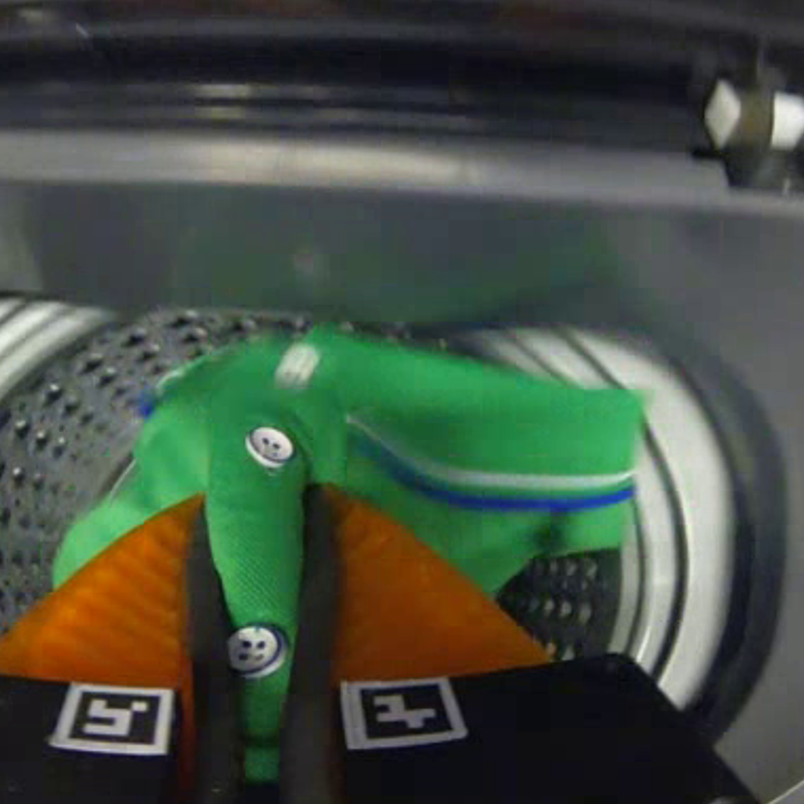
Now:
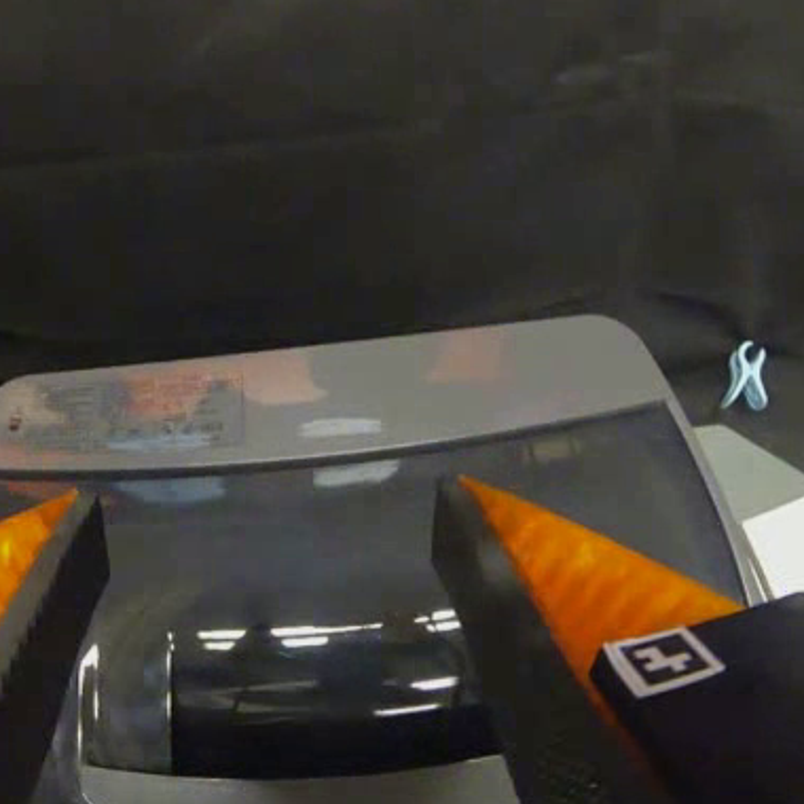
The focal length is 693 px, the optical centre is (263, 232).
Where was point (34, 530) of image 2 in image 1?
moved
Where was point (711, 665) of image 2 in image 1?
on the gripper
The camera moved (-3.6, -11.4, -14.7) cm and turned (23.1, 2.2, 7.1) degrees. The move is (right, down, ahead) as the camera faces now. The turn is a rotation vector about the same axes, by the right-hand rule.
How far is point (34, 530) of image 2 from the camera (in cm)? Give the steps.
In image 1: it moved, so can't triangulate
Depth by eye ≈ 13.0 cm
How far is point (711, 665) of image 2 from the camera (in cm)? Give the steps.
In image 1: it moves with the camera, so can't triangulate
Depth by eye ≈ 5.9 cm
